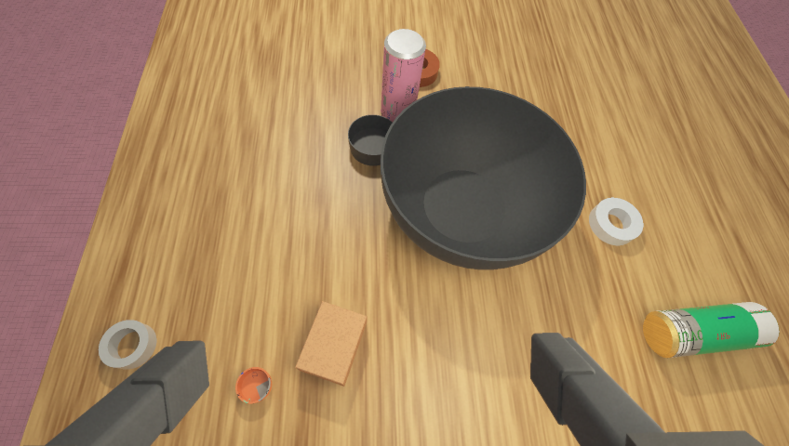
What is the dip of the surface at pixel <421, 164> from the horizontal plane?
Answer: around 39 degrees
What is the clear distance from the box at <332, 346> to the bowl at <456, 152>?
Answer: around 3.9 in
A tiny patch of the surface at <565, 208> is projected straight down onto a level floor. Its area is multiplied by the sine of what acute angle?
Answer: around 15 degrees
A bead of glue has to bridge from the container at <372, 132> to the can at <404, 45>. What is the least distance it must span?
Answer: around 0.5 in
